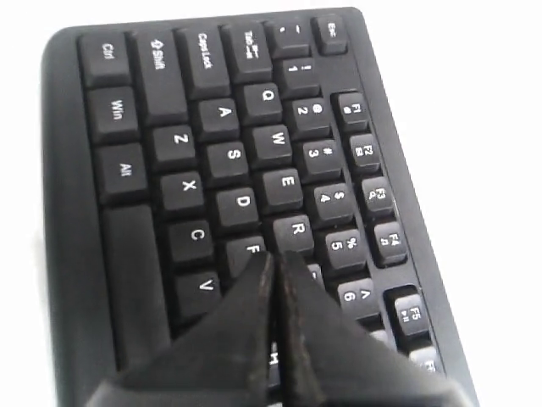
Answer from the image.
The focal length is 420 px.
**Give me the depth of point (136, 329). (in centimetres) Roughly is fine. Just the number.**
14

**Determine the distance from the keyboard near (126, 170) to point (344, 146). (in centimetres) Roughly is fine. Just the number.**
9

**What's the distance to the keyboard near (126, 170) from the camera position in centimetres? Roughly is fine. Just the number.**
15

**I want to know how far point (147, 220) is from the camera. (in centimetres) Roughly is fine. Just the number.**
15

**Is point (199, 295) nearer the camera than point (344, 146), or is it the reverse?**
point (199, 295)

